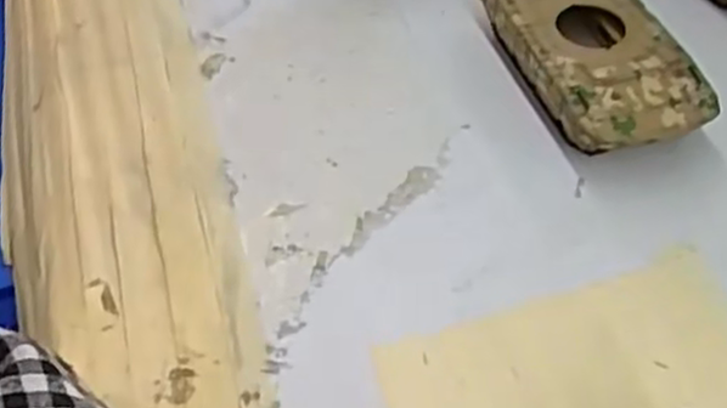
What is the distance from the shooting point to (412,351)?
247mm

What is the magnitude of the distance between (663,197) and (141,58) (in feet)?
0.63

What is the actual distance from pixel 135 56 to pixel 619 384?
0.668 feet

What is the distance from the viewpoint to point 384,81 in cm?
31.6

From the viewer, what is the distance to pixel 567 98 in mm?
283

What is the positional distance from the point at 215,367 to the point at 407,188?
8.8 cm

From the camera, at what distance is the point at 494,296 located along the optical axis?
26.2cm

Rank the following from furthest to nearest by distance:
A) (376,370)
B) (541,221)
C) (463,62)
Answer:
(463,62)
(541,221)
(376,370)

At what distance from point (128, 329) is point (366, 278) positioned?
0.07 meters

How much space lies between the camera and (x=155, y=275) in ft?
0.85

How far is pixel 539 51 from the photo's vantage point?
0.963 ft

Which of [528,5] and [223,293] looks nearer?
[223,293]

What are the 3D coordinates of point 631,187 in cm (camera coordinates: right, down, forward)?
(8.9, -0.6, 28.4)

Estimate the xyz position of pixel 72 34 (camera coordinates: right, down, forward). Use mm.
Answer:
(-117, -68, 328)

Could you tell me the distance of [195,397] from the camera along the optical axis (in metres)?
0.24

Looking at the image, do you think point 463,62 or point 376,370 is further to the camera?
point 463,62

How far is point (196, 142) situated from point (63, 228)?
2.13 inches

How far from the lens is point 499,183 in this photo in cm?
28.9

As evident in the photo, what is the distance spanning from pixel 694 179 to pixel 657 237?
2.9 cm

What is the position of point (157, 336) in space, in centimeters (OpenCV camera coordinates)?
(-6.1, 3.9, 24.8)

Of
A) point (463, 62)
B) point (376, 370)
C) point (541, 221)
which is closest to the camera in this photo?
point (376, 370)

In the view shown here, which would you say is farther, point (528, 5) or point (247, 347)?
point (528, 5)

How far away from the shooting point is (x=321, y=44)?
0.34 meters
